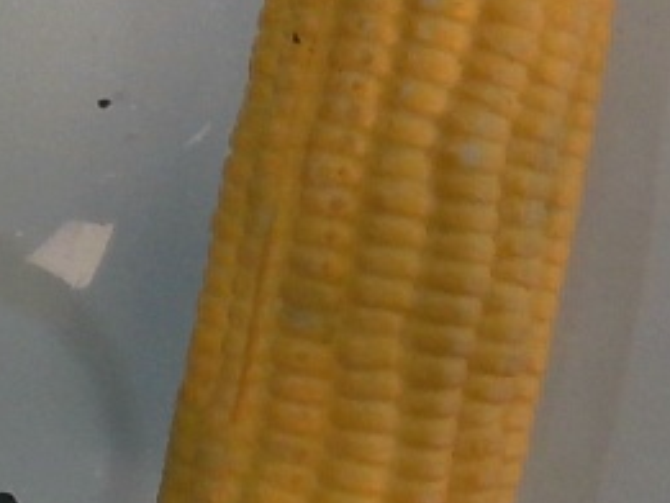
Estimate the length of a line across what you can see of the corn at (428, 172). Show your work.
Actual size: about 4.5 cm
Endpoints: (235, 132), (577, 203)
Apparent size = sqrt((577 - 235)^2 + (203 - 132)^2) = 349 px
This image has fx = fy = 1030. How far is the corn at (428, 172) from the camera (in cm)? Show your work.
Depth = focal length * actual size / apparent size = 1030 * 4.5 / 349 = 13.3 cm
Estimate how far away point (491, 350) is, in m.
0.126
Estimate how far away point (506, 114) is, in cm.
12.3
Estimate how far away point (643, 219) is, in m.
0.165
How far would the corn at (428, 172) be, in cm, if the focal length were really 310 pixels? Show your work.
Depth = focal length * actual size / apparent size = 310 * 4.5 / 349 = 4.0 cm
